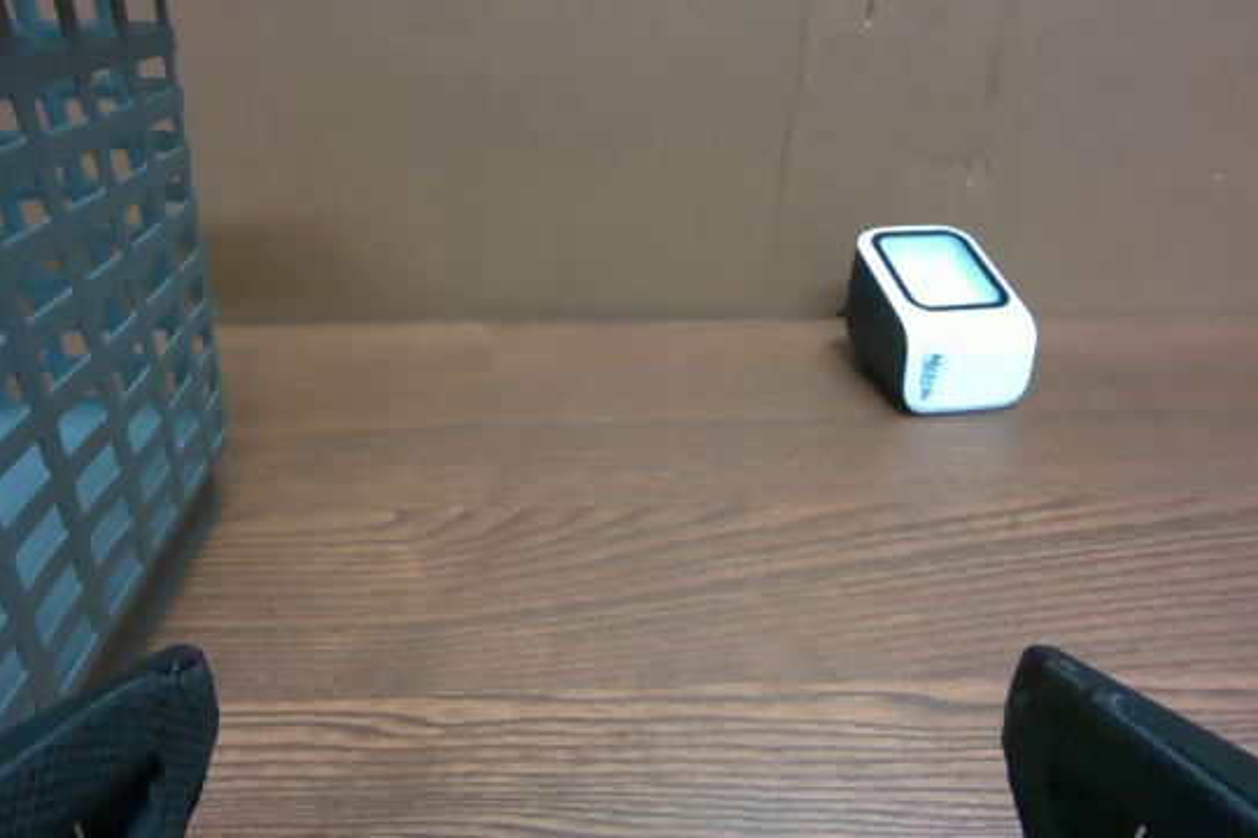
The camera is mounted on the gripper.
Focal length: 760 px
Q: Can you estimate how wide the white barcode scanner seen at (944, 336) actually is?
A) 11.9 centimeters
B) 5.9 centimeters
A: A
